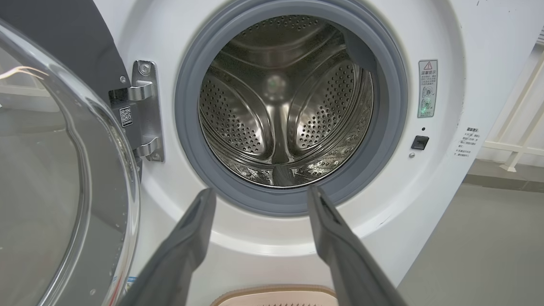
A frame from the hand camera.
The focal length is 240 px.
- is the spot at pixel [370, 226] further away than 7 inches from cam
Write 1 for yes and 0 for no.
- 1
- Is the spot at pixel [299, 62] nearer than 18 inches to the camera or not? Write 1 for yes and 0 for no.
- 0
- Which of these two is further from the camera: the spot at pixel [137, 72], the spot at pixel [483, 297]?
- the spot at pixel [483, 297]
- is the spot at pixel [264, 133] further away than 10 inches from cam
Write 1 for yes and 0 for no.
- 1
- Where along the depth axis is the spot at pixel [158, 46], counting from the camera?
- 10.5 inches
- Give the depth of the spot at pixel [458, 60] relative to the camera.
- 11.2 inches
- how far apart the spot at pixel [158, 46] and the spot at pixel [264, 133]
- 16.3 inches
